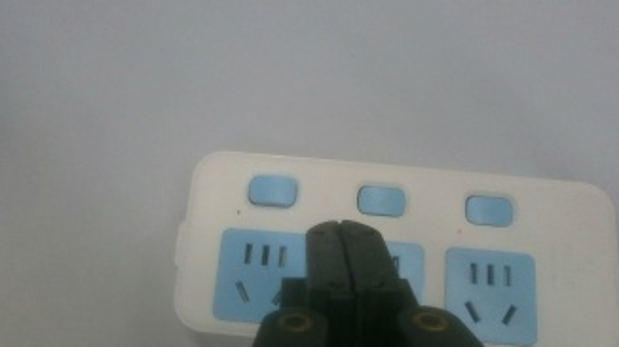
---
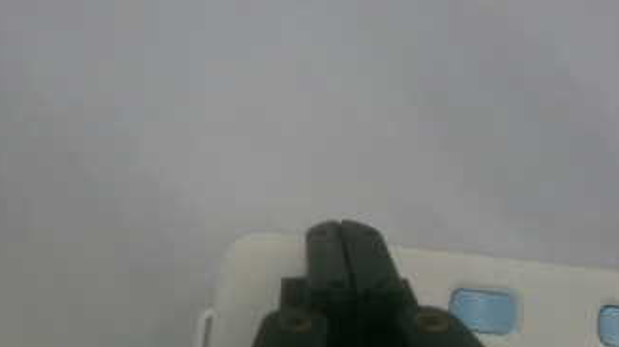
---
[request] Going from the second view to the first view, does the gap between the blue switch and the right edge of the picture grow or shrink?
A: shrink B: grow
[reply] B: grow
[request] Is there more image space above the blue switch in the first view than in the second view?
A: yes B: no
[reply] B: no
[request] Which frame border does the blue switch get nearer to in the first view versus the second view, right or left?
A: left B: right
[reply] A: left
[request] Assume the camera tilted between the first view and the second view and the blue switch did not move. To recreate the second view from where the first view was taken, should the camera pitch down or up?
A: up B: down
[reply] A: up
